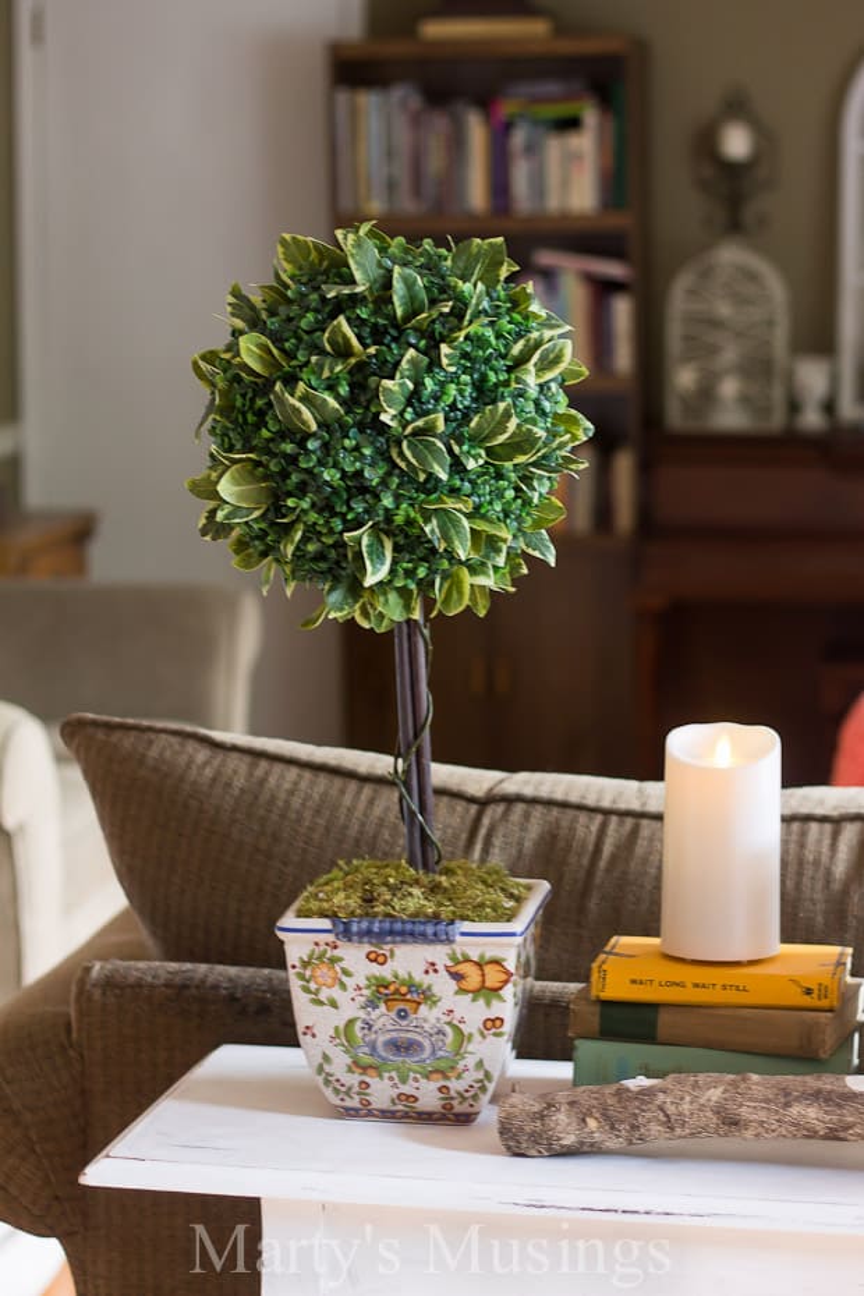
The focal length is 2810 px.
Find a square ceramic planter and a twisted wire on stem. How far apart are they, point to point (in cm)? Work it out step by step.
Square ceramic planter: pixel (410, 1008), depth ≈ 202.2 cm
Twisted wire on stem: pixel (415, 743), depth ≈ 209.3 cm
Gap across the image ≈ 18.8 cm
Depth gap = 209.3 − 202.2 = 7.1 cm
Total distance = √(gap across the image² + depth gap²) = √(18.8² + 7.1²) = 20.1 cm
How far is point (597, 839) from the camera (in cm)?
228.1
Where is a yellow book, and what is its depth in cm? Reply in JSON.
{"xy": [722, 978], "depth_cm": 200.9}
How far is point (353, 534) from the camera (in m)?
1.957
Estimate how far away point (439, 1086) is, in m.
2.032
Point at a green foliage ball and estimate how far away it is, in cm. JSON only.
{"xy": [388, 425], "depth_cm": 193.8}
